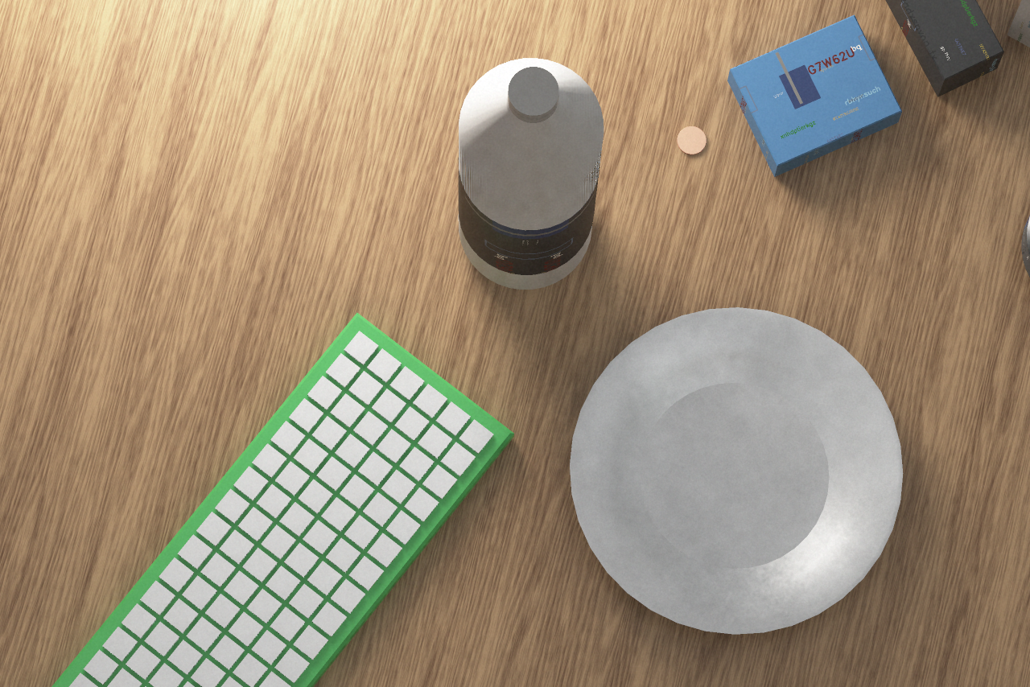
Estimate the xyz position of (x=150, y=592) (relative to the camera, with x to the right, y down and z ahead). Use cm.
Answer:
(-23.3, 15.9, 274.3)

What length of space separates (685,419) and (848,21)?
0.938ft

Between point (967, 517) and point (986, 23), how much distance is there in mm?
325

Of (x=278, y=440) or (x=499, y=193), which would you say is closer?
(x=499, y=193)

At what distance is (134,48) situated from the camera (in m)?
2.842

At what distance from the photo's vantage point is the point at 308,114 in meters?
2.833

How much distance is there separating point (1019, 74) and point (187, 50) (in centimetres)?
55.2

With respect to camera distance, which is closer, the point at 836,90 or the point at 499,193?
the point at 499,193

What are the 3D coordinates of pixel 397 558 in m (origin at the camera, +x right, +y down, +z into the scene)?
(-0.076, 0.138, 2.753)

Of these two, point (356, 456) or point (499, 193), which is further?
point (356, 456)

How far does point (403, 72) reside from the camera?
2841 millimetres

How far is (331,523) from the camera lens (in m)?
2.754

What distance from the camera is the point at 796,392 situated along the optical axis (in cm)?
278.9

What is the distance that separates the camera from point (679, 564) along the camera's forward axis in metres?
2.761

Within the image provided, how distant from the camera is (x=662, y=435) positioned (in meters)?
2.783

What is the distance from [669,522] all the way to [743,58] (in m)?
0.319

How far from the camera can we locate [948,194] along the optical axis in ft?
9.274
